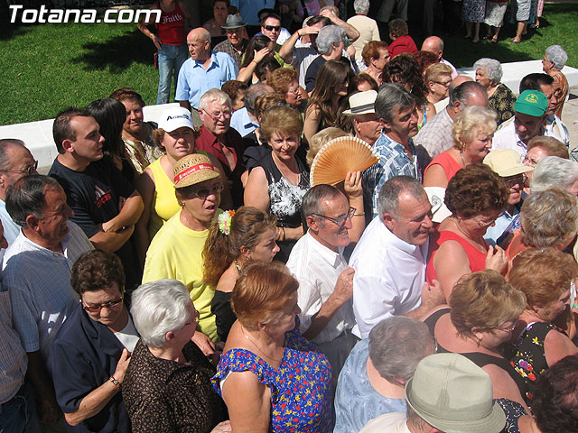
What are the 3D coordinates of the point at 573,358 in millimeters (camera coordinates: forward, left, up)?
(2373, -1309, -653)

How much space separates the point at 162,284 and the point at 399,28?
305 inches

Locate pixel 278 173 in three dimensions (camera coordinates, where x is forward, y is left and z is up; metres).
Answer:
(4.24, 0.09, 0.35)

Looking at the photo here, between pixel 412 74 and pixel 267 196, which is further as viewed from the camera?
pixel 412 74

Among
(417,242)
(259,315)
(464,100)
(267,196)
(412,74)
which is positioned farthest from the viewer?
(412,74)

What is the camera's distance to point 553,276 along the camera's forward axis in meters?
3.00

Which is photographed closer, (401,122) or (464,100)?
(401,122)

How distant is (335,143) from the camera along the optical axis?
3.80 metres

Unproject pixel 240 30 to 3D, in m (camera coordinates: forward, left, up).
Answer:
(7.85, 0.73, 2.83)

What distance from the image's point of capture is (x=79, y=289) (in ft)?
9.12

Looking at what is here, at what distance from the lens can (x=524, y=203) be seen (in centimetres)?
374

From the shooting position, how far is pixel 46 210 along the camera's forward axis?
3.02 m

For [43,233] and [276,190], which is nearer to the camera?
[43,233]

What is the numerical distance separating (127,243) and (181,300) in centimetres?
183

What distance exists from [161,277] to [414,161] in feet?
7.88

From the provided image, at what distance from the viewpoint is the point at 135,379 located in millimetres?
2621

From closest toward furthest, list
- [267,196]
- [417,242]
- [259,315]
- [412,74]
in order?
1. [259,315]
2. [417,242]
3. [267,196]
4. [412,74]

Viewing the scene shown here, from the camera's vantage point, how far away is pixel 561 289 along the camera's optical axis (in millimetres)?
2988

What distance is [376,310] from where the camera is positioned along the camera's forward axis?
10.3 feet

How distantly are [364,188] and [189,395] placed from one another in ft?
7.45

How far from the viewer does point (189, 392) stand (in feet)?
8.86

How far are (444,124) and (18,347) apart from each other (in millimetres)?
4293

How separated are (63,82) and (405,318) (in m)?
9.53
